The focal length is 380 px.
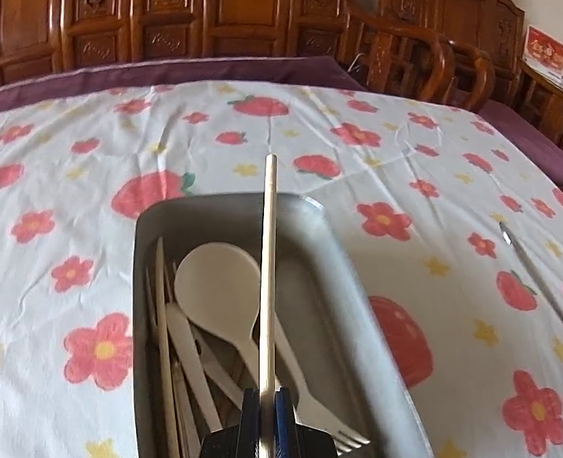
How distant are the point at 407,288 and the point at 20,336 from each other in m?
0.288

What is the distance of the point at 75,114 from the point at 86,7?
77.9 centimetres

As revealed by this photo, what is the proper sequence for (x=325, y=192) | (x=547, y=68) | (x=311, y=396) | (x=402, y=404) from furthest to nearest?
1. (x=547, y=68)
2. (x=325, y=192)
3. (x=311, y=396)
4. (x=402, y=404)

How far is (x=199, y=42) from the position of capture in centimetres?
108.0

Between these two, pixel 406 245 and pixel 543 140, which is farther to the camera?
pixel 543 140

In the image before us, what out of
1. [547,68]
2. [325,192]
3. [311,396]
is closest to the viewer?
[311,396]

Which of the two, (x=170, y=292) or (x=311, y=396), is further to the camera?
(x=170, y=292)

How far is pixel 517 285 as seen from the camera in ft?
1.031

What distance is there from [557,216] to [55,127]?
0.706m

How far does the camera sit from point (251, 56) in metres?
1.132

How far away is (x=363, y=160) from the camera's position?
432 mm

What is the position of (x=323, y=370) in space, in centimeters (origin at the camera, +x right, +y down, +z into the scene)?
(2.7, 8.6, 21.9)

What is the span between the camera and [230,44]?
1106 mm

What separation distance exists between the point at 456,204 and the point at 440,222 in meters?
0.057

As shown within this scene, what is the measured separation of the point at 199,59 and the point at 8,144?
0.768 m

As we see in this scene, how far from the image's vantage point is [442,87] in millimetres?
743

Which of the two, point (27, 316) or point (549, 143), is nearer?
point (27, 316)

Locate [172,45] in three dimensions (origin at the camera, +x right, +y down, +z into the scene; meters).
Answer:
(-0.327, -0.595, 1.064)

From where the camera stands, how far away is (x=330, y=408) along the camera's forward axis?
20.0 centimetres

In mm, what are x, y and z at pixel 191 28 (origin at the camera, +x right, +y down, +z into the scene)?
(-269, -644, 1051)

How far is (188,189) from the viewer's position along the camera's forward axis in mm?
343

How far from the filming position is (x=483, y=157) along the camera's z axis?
1.755 feet

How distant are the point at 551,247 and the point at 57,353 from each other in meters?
0.511
